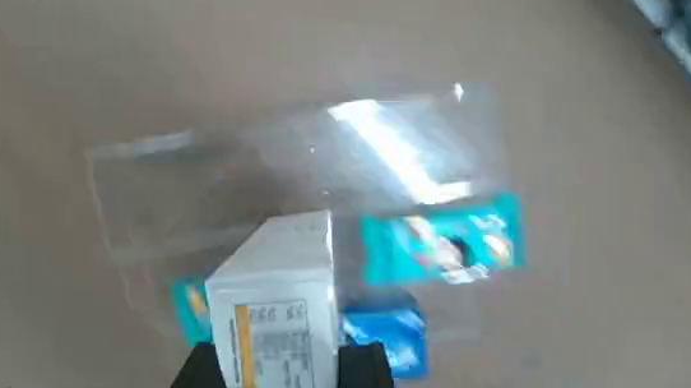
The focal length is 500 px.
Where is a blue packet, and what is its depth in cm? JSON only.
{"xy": [454, 245], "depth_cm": 37.8}
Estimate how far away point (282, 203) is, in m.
0.502
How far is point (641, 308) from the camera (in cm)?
51.8
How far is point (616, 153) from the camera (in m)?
0.495
